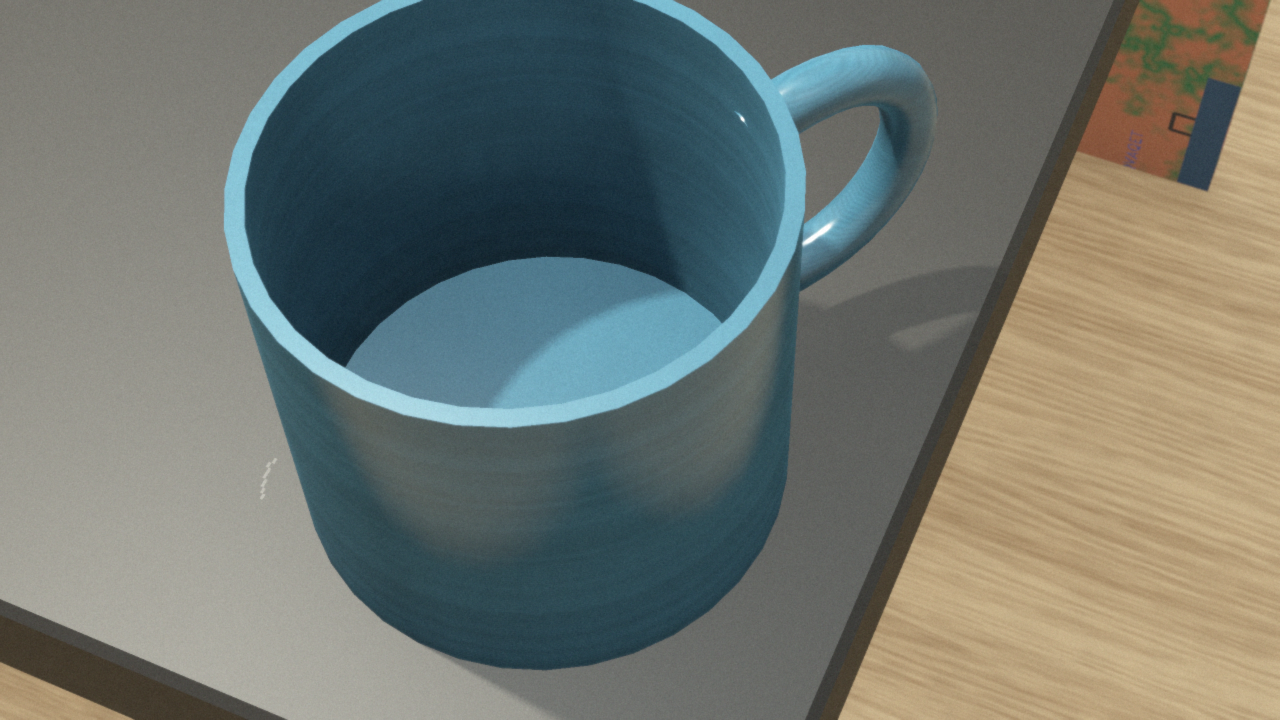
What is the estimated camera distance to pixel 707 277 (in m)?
0.379

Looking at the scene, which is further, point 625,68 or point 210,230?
point 210,230

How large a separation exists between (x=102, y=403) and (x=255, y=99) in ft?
0.250

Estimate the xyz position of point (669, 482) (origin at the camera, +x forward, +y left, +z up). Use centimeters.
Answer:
(31.2, -0.4, -1.8)

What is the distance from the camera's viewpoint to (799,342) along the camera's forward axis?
38.7 cm

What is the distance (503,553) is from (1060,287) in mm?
1016

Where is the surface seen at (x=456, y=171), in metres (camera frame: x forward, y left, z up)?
(0.369, 0.033, 0.033)

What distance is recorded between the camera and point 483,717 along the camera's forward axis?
347 millimetres

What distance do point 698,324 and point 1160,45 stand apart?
0.932 m

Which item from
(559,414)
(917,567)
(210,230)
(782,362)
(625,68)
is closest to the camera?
(559,414)

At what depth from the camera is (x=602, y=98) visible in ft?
1.163

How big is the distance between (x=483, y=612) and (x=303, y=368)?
61 mm

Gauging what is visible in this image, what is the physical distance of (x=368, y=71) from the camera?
0.338 metres

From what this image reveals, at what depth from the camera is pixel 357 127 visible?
0.345 m

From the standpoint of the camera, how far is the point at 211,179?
16.25 inches

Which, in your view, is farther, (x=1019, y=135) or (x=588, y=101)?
(x=1019, y=135)

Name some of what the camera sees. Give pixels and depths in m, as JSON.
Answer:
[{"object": "mug", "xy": [543, 282], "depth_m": 0.392}]

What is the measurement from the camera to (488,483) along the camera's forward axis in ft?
0.985
